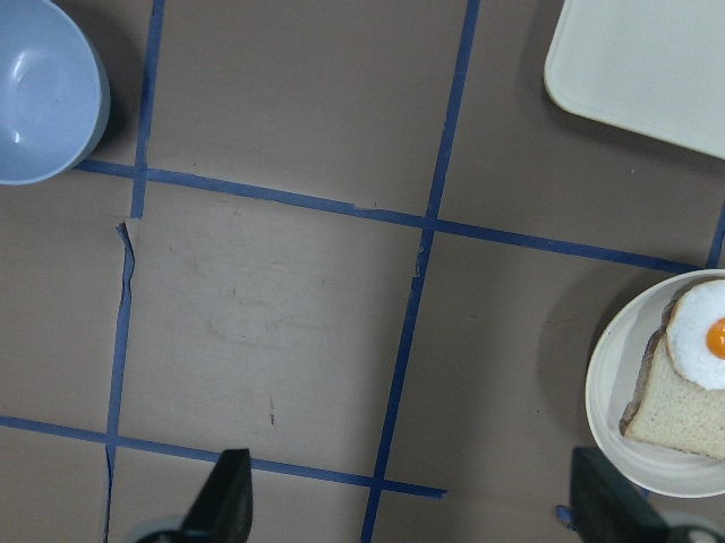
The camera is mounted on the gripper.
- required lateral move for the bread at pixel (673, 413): Right.
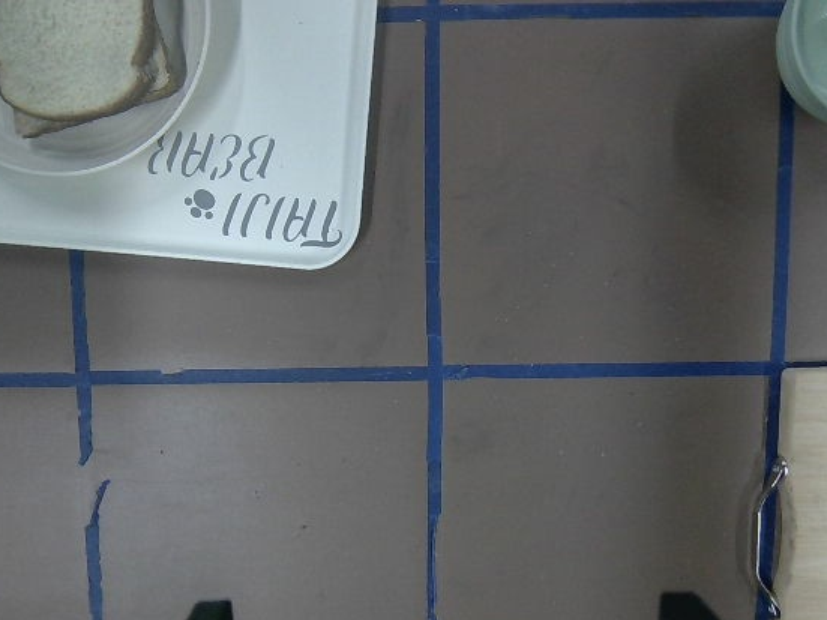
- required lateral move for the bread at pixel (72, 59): Left.
